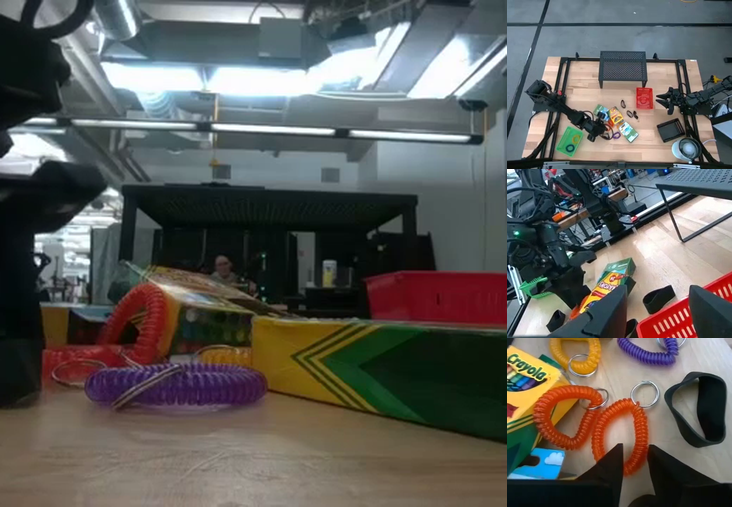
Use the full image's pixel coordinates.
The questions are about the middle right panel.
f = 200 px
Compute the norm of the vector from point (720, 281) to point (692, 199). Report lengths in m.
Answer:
Roughly 0.571m in a straight line.
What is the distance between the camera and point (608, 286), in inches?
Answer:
Around 15.6in.
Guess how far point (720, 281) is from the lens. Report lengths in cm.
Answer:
Somewhere near 23.7cm.
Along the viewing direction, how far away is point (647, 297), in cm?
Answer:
Roughly 34.9cm.
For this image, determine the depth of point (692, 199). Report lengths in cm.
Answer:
It's 73.6cm away.
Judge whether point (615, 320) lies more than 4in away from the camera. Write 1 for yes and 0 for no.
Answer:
0
